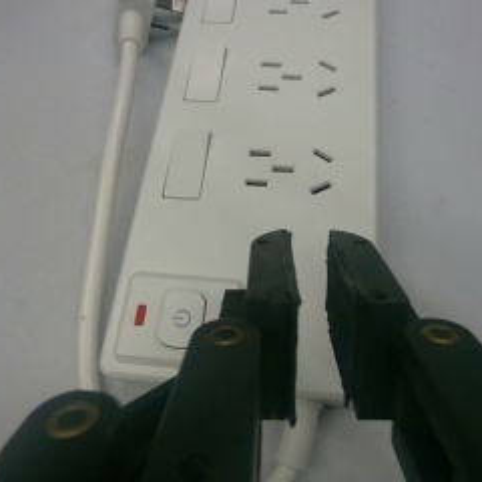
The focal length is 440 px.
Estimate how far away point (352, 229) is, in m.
0.150
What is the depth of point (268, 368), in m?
0.080
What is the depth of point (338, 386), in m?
0.115
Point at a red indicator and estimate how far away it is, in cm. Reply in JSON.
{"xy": [141, 306], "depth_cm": 14.1}
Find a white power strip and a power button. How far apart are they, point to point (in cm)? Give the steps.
White power strip: at (264, 157), depth: about 16.3 cm
Power button: at (183, 306), depth: about 14.0 cm
Difference in the image plane: about 5.8 cm
Depth difference = 16.3 - 14.0 = 2.3 cm
Straight-line distance = sqrt(difference in the image plane^2 + depth difference^2) = sqrt(5.8^2 + 2.3^2) = 6.2 cm
